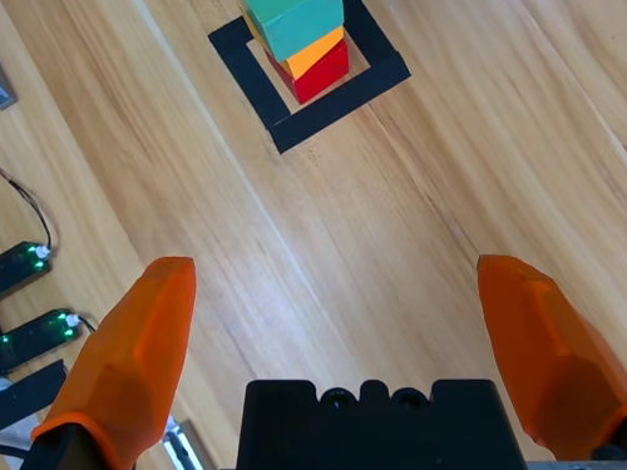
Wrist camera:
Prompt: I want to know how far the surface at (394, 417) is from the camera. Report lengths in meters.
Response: Approximately 0.075 m.

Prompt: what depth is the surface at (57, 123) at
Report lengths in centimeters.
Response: Approximately 35.3 cm.

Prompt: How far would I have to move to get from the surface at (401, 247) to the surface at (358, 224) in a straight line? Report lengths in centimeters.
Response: Approximately 3.2 cm.

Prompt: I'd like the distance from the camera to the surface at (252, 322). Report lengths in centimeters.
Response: Approximately 32.3 cm.

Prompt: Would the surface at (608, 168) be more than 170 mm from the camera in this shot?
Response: Yes.

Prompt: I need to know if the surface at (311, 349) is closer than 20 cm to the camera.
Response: No.

